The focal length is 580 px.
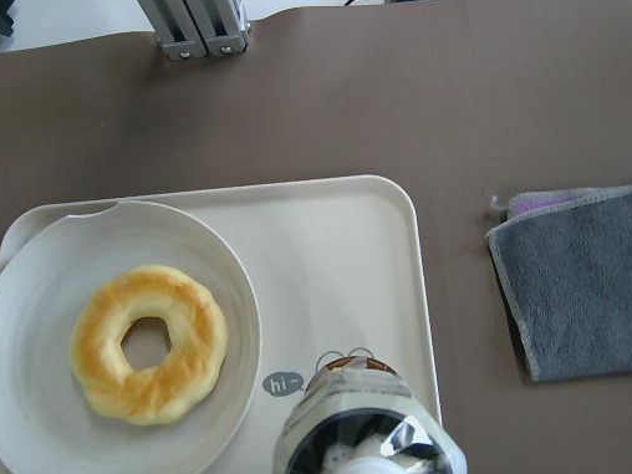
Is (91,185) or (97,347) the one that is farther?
(91,185)

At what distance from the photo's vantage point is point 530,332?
0.386 meters

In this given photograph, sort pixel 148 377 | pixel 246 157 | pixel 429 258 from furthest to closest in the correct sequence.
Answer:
pixel 246 157, pixel 429 258, pixel 148 377

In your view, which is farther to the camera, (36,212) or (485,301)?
(36,212)

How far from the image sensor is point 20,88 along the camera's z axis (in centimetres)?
46.9

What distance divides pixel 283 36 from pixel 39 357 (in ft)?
0.997

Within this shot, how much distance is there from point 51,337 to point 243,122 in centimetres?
21.1

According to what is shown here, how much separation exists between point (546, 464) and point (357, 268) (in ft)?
0.581

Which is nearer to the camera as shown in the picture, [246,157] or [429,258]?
[429,258]

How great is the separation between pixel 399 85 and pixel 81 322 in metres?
0.289

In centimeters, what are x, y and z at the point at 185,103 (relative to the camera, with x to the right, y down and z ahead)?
(-10.3, -10.6, 45.4)

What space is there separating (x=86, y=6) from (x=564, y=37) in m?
0.475

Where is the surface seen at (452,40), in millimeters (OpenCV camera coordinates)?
(108, -156, 449)

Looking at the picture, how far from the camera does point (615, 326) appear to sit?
38.4cm

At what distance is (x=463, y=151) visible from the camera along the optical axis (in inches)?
16.87

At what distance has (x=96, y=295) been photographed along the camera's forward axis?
39.3 cm

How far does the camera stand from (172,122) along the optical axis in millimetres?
451

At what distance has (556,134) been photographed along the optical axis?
16.76 inches

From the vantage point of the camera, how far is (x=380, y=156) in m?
0.432

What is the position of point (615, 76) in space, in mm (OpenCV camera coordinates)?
(228, -123, 432)

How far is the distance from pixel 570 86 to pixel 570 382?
0.219 metres

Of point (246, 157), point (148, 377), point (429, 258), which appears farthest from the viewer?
point (246, 157)

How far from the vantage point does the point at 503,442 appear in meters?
0.382
